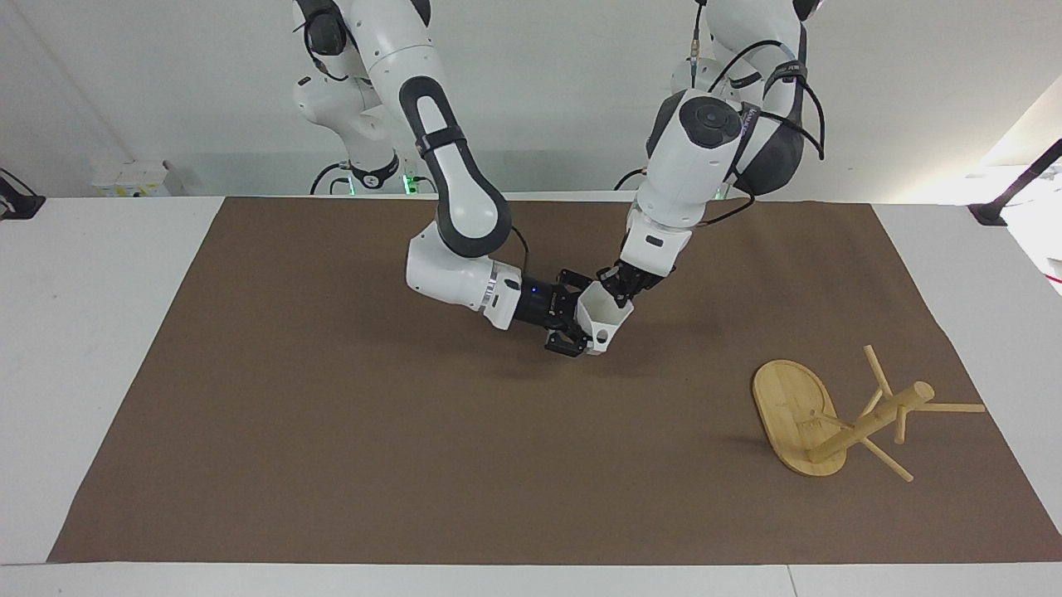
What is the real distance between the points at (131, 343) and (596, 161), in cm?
153.0
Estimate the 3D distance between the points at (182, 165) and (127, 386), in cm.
126.7
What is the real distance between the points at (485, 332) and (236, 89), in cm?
130.3
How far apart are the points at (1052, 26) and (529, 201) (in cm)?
175.9
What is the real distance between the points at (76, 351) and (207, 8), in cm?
103.5
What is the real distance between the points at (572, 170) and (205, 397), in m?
1.453
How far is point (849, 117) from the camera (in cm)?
182.0
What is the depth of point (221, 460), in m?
0.861
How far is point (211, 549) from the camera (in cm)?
78.2
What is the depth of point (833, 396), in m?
0.940
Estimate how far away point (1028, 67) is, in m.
1.678
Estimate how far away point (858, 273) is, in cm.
113.0
